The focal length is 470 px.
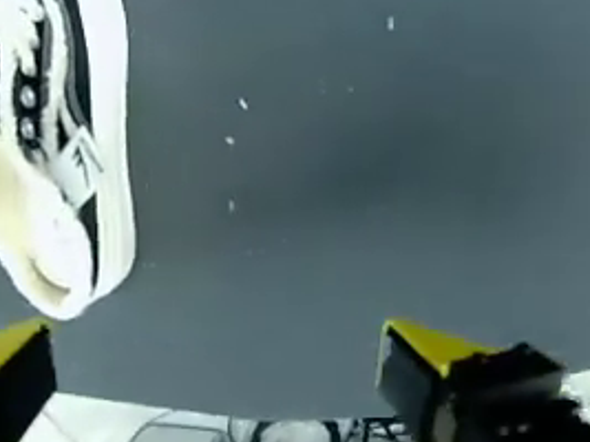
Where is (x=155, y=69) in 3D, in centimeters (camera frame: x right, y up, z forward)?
(-8.4, 9.1, 26.2)

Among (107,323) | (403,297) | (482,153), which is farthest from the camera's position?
(107,323)

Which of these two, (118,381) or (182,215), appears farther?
(118,381)

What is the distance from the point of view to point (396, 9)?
0.236m

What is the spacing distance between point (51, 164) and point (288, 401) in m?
0.218

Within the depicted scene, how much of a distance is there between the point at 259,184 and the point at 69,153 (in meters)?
0.110

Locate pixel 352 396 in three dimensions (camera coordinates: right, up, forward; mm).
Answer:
(42, -120, 301)

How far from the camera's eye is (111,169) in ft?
0.854

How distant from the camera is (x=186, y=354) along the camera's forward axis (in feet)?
1.016

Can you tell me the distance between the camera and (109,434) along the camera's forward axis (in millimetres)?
1314

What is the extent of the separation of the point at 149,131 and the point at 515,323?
0.266 metres

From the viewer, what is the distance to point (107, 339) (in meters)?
0.317

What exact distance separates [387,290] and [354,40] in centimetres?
14.7

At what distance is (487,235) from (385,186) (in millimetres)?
70

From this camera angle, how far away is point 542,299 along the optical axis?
268 mm

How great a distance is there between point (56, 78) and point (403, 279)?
23.0cm

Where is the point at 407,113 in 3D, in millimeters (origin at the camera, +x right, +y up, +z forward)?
(64, 58, 250)

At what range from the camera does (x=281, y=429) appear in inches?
42.99

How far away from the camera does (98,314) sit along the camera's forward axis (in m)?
0.312

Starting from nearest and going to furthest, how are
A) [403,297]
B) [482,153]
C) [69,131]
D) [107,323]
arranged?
[69,131] < [482,153] < [403,297] < [107,323]

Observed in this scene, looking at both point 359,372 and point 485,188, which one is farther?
point 359,372

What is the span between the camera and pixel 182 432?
1.102 metres

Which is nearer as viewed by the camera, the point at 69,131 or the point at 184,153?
the point at 69,131
